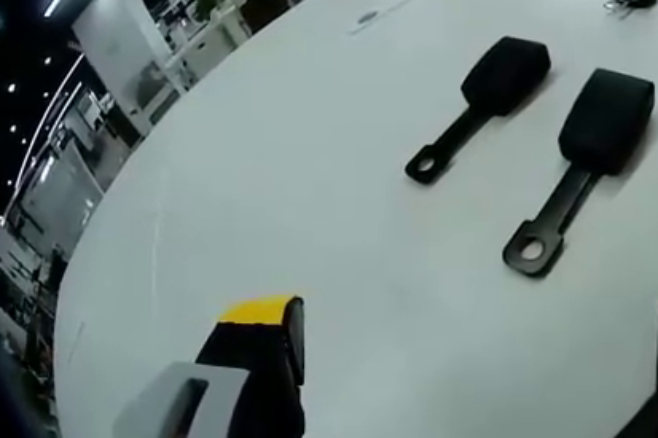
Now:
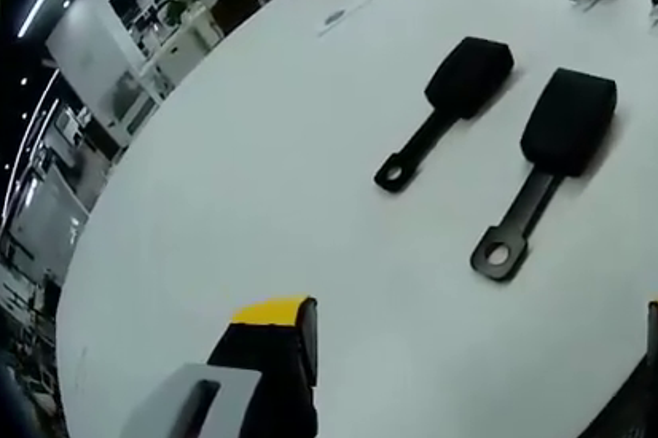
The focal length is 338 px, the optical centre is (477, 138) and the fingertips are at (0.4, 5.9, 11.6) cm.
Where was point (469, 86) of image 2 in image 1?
[505, 84]
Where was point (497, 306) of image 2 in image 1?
[528, 303]
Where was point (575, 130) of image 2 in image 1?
[614, 129]
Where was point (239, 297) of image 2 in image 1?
[248, 286]
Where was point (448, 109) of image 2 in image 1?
[484, 105]
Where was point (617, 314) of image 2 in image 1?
[648, 316]
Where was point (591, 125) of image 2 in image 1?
[630, 125]
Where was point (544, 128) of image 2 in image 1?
[582, 126]
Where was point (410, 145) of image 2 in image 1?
[444, 138]
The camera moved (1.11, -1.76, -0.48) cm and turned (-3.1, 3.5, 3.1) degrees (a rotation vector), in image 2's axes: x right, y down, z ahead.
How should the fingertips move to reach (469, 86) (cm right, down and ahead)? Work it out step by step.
In image 1: (505, 84)
Lens distortion: small
Corrected for the turn = (505, 84) rotated by (3.1, -3.5, -3.1) degrees = (481, 64)
Disparity in y = 64 - 86 = -22 px
Pixels from centre = 64 - 138 = -74 px
Depth = (focal length * move down - pixels from centre * move ahead) / disparity = (338 * (-1.76) - (-74) * (-0.48)) / (-22) = (-594.88 - 35.52) / (-22) = -630.4 / (-22) = 28.7 cm
Right of the camera = (x - centre x) * depth / focal length = (469 - 477) * 28.7 / 338 = -0.7 cm
Down from the camera = (y - centre y) * depth / focal length = (86 - 138) * 28.7 / 338 = -4.4 cm
Offset = (right, down, depth) - fingertips = (-0.7, -4.4, 28.7) - (0.4, 5.9, 11.6) = (-1.1, -10.3, 17.1) cm
Between the fingers? no
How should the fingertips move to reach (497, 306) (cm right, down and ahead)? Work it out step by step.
In image 1: (528, 303)
Lens distortion: significant, but it mostly cancels in the depth
Corrected for the turn = (528, 303) rotated by (3.1, -3.5, -3.1) degrees = (514, 277)
Disparity in y = 277 - 306 = -29 px
Pixels from centre = 277 - 138 = 139 px
Depth = (focal length * move down - pixels from centre * move ahead) / disparity = (338 * (-1.76) - 139 * (-0.48)) / (-29) = (-594.88 - (-66.72)) / (-29) = -528.16 / (-29) = 18.2 cm
Right of the camera ≈ 1.2 cm
Down from the camera ≈ 9.9 cm
Offset = (right, down, depth) - fingertips = (1.2, 9.9, 18.2) - (0.4, 5.9, 11.6) = (0.8, 4.0, 6.6) cm
Between the fingers? no
